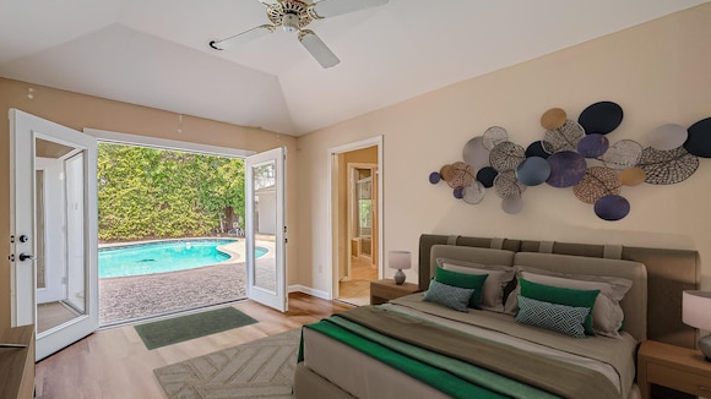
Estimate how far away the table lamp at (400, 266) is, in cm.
354.3
